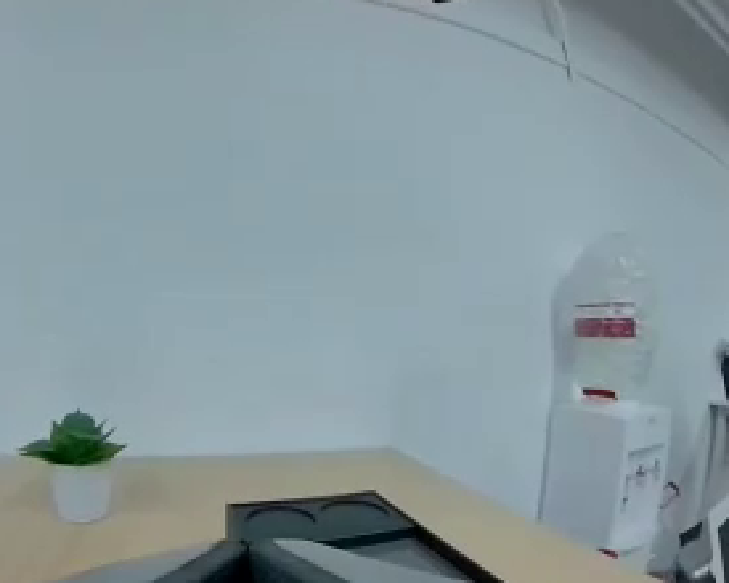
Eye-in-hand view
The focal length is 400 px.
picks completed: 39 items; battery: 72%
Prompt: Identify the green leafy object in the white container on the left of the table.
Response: It is a small potted plant.

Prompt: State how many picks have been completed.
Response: 39 items

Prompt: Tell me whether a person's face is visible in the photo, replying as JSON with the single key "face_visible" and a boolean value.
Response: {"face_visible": false}

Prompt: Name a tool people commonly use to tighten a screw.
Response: A screwdriver

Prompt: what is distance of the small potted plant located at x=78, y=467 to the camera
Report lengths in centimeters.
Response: 40.4

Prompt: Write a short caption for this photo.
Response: A quiet desk corner by a pale wall

